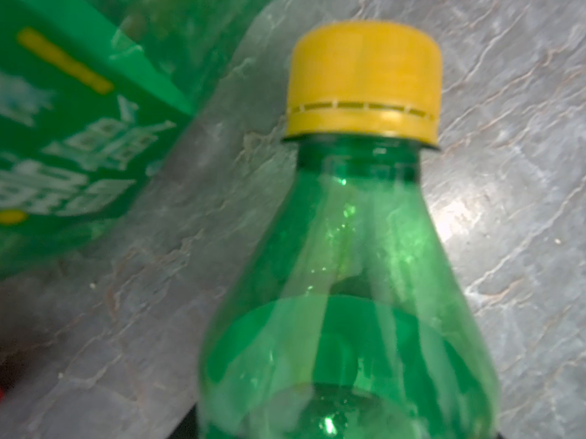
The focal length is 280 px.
viewer distance to pixel (475,311) ... 10 centimeters
viewer distance to pixel (551,283) ... 9 centimeters
viewer distance to pixel (563,233) ... 9 centimeters
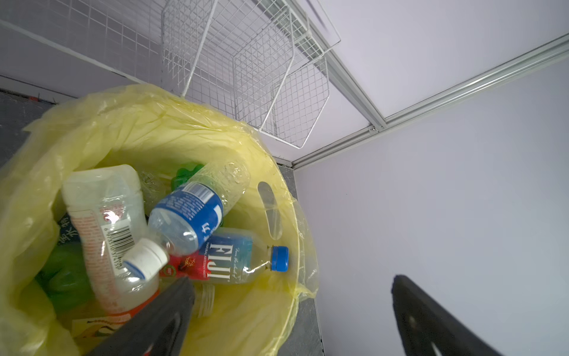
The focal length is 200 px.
viewer distance to pixel (265,39) ... 35 centimeters
viewer distance to pixel (436,250) ... 57 centimeters
viewer distance to pixel (353,217) ... 72 centimeters
